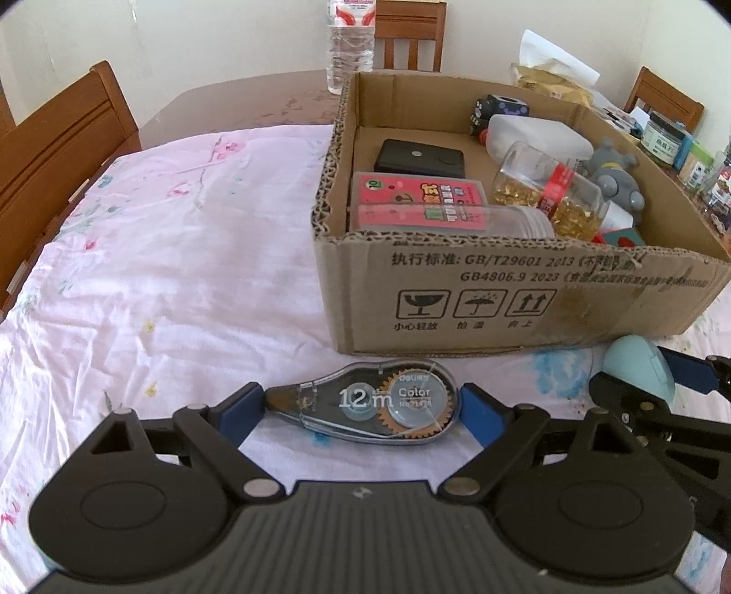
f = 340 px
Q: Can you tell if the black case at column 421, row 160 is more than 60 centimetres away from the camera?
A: No
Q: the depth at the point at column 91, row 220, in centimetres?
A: 23.8 centimetres
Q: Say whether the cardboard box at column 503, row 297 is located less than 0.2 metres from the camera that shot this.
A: Yes
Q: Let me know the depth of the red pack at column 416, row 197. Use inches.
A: 7.7 inches
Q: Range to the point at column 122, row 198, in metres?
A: 0.255 metres
